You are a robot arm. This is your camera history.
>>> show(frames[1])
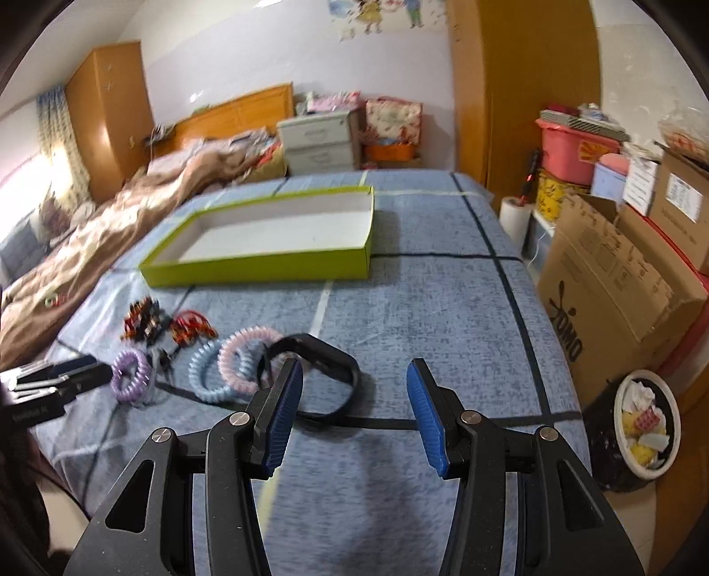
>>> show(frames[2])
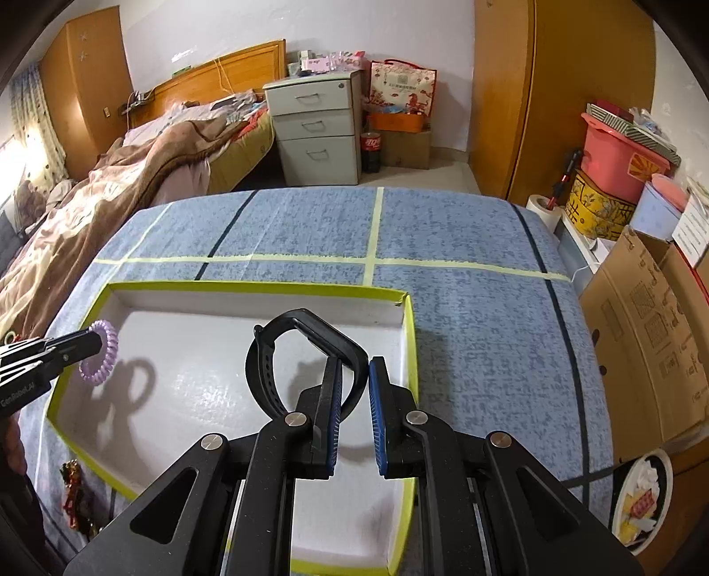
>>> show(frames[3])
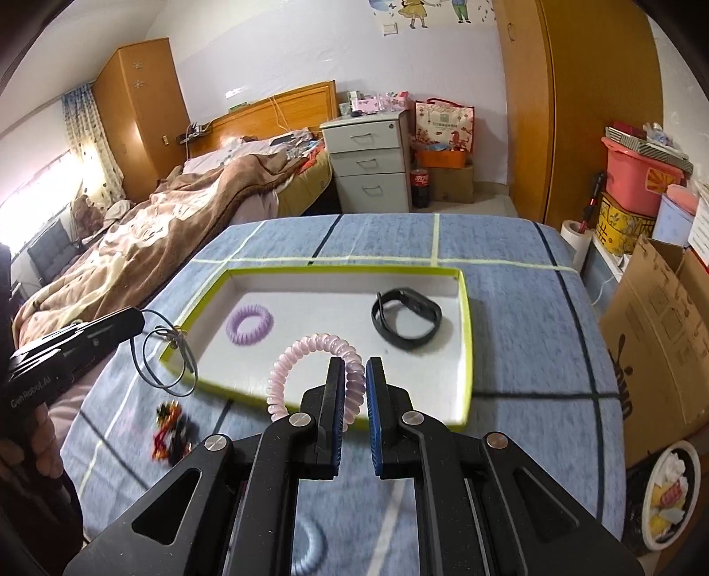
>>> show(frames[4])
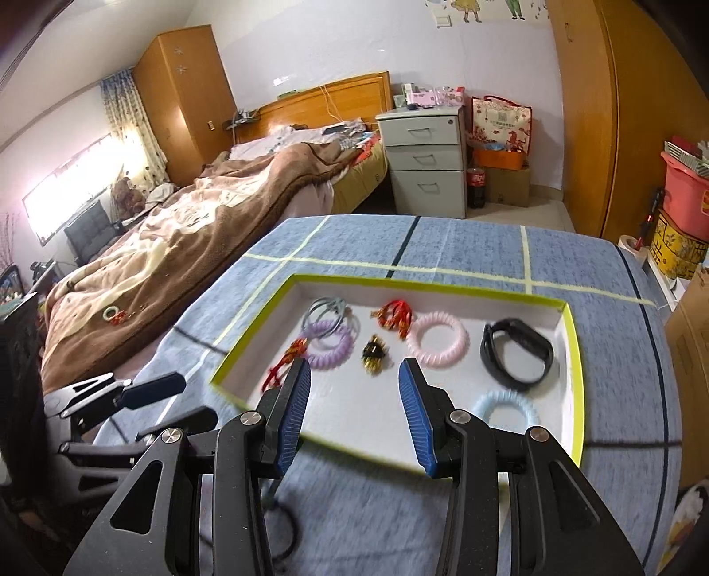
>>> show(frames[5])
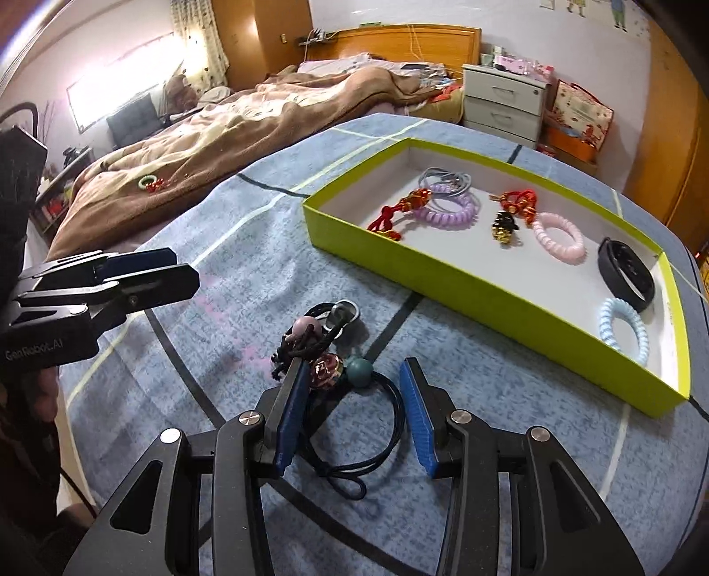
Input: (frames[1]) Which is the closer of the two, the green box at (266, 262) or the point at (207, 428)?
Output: That would be the point at (207, 428).
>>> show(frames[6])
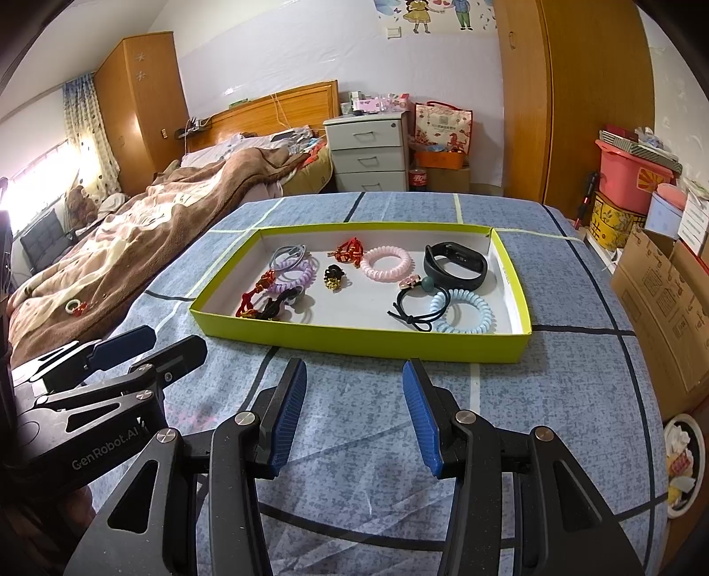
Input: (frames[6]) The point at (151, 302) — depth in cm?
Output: It's roughly 28.7 cm from the lens.
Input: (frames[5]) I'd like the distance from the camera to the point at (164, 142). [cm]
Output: The camera is 68.9 cm from the point at (164, 142).
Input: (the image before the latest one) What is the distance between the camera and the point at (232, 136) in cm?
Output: Close to 55.9 cm.
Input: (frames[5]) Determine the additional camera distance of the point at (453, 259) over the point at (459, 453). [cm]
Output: by 10.0 cm
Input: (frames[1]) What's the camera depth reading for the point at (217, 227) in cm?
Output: Estimated at 37.0 cm.
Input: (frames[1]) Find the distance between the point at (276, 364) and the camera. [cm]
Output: 16.7 cm from the camera.
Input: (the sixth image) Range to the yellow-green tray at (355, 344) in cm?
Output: Roughly 18.6 cm from the viewpoint.
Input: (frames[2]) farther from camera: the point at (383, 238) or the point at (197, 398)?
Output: The point at (383, 238) lies farther out.
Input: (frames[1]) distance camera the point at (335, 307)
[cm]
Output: I'd estimate 21.4 cm.
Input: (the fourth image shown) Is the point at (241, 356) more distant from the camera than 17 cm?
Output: Yes.
